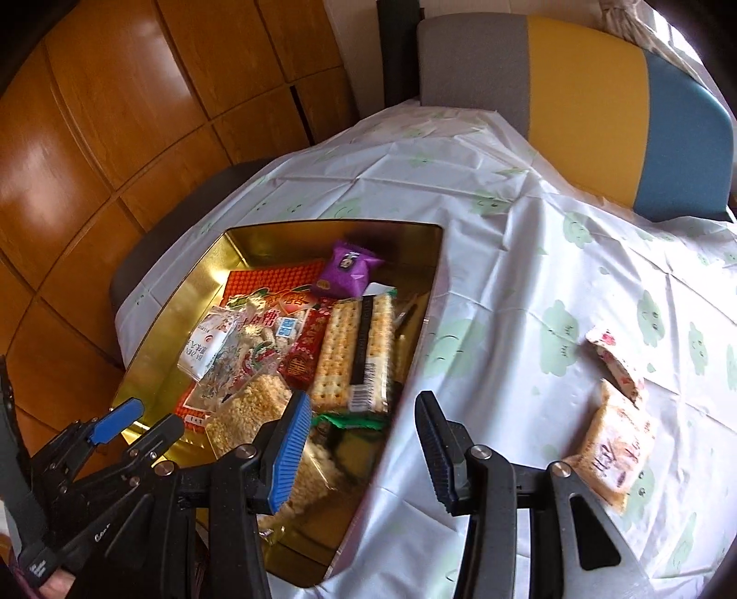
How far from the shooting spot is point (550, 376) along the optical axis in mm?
180

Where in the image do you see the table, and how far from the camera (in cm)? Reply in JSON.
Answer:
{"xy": [507, 258], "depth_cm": 25.0}

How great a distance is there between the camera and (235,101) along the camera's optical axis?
2.268 ft

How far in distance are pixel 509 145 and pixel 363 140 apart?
346 millimetres

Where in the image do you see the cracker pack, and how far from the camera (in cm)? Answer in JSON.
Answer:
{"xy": [355, 350], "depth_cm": 18.2}

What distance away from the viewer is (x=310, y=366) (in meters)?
0.21

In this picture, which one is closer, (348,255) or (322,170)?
(348,255)

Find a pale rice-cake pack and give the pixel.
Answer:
(613, 452)

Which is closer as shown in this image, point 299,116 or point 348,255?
point 348,255

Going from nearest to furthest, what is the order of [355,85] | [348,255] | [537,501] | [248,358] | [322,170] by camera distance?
[537,501]
[248,358]
[348,255]
[322,170]
[355,85]

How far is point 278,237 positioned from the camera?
0.31 metres

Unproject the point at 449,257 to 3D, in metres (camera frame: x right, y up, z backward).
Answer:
(0.087, 0.064, -0.269)

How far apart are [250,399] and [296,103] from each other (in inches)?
47.10

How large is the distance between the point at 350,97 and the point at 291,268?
1297 mm

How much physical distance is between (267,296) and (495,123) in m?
0.70

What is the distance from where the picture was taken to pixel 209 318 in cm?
28.2

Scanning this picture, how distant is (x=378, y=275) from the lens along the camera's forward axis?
0.27 meters

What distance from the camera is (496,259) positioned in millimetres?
255

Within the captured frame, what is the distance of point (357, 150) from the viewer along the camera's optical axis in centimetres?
49.7

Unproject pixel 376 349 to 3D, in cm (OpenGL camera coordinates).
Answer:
(0.9, -1.7, -17.6)
